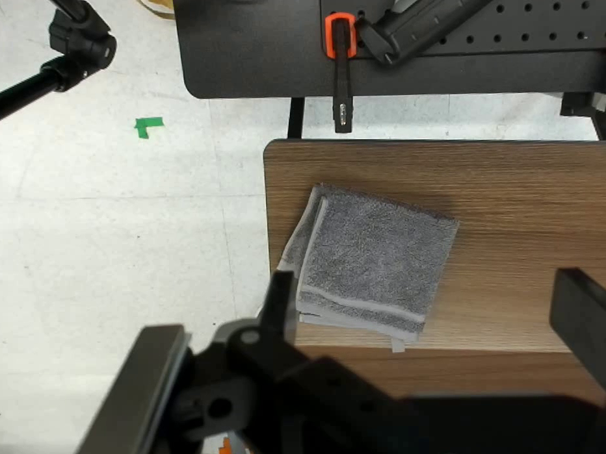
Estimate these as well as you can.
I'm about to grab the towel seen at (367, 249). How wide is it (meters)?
It's about 0.184 meters across.
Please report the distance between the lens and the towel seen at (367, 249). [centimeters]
Close to 55.2 centimeters.
